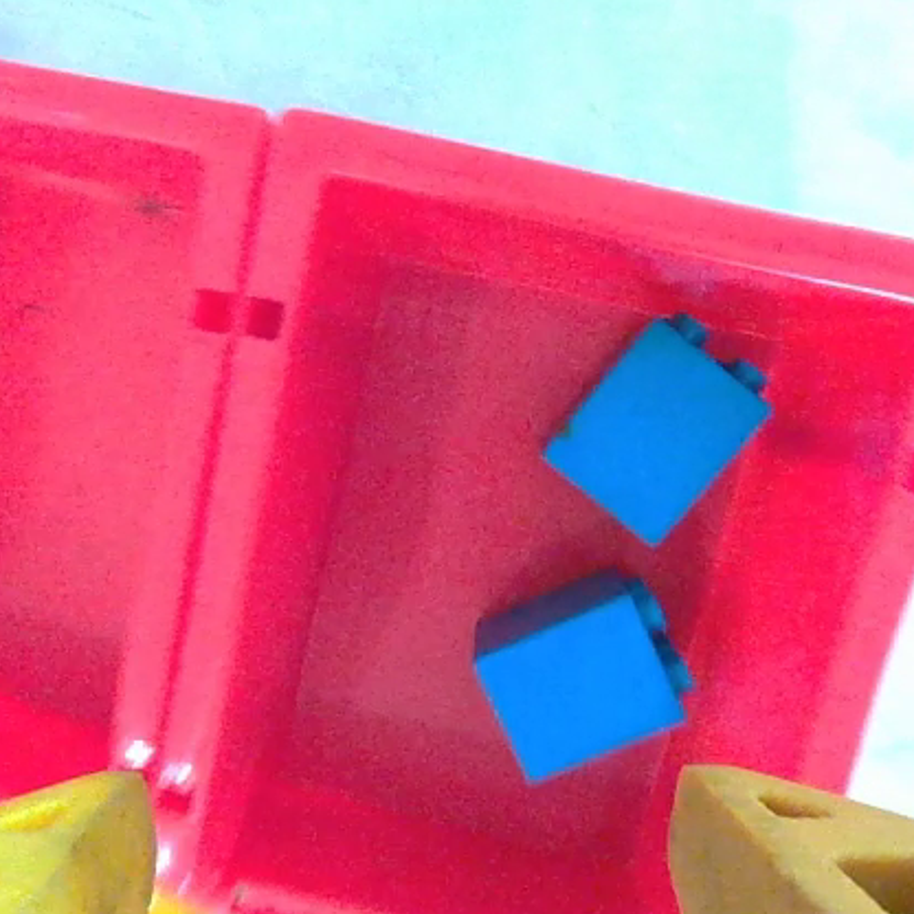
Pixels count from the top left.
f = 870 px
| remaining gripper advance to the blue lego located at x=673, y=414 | 0.10m |
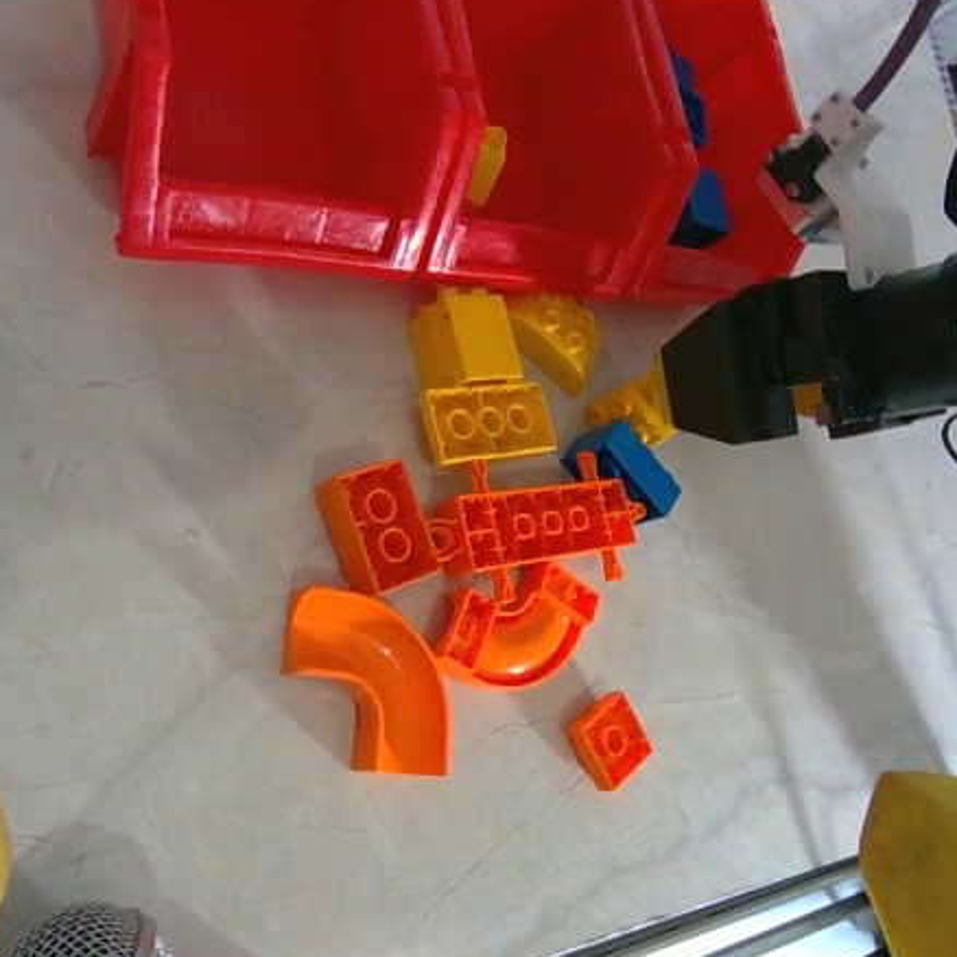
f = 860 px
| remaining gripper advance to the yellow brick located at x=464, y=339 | 0.28m |
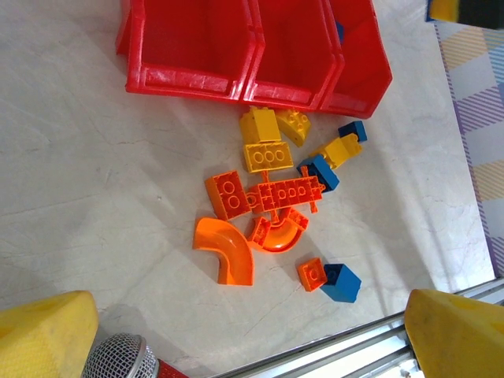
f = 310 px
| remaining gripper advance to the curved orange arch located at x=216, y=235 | 0.19m |
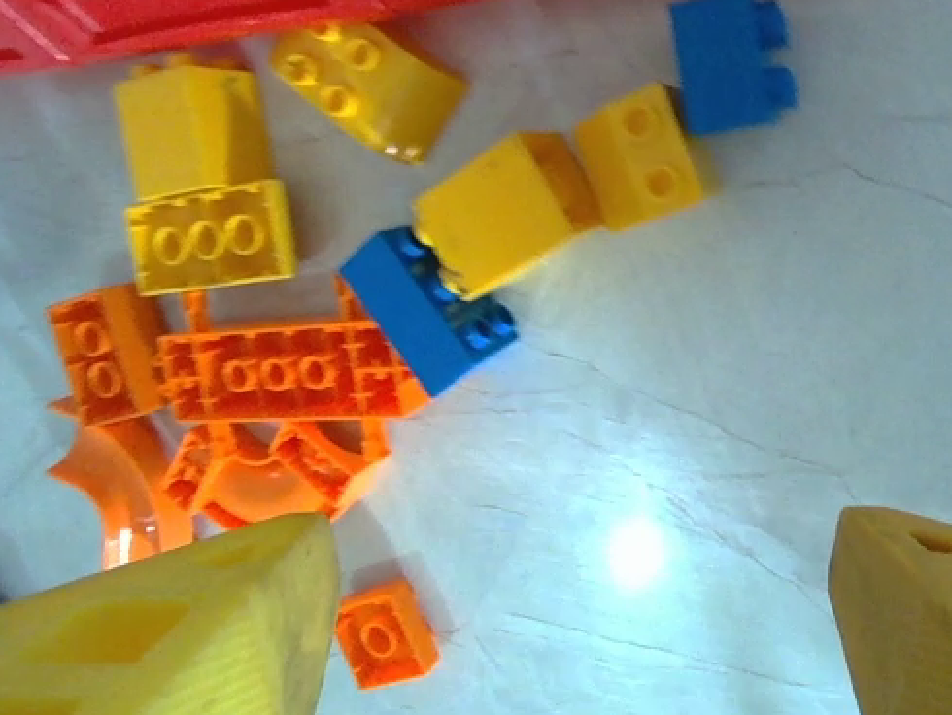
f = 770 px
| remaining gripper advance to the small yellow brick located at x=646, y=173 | 0.11m |
